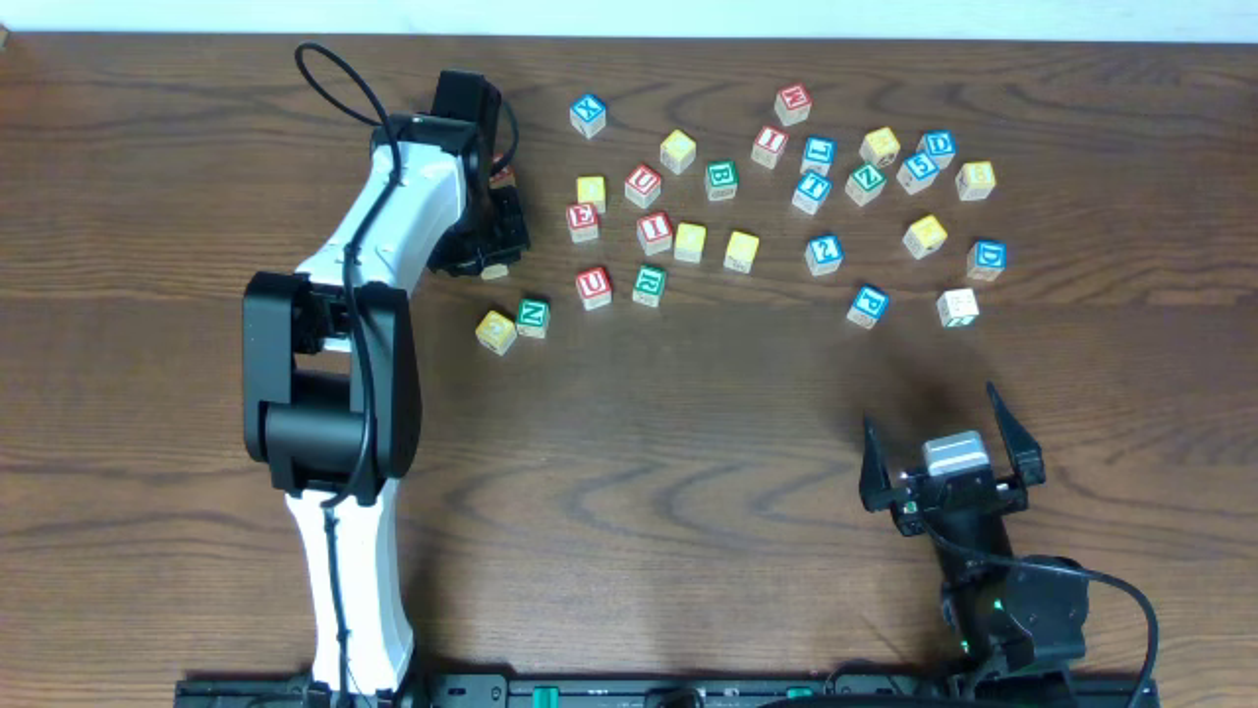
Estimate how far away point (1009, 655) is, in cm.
62.4
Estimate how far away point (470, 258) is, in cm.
86.3
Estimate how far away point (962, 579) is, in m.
0.681
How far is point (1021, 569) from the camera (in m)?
0.603
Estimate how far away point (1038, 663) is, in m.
0.585
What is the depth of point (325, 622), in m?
0.632
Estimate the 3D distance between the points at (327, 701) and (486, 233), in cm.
41.5
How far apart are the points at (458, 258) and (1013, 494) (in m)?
0.529
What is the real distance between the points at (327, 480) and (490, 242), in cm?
33.8
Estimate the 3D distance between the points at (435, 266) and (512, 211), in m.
0.091
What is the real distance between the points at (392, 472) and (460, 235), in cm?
32.4
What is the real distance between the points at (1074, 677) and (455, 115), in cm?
65.1
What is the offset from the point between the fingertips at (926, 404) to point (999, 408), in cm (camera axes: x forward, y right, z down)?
-4.1, 4.5, 0.1
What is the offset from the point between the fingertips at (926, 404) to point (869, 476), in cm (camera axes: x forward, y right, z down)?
-3.2, -5.7, 5.7
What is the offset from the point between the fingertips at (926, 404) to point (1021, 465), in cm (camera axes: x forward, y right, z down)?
-5.8, 5.5, 4.5
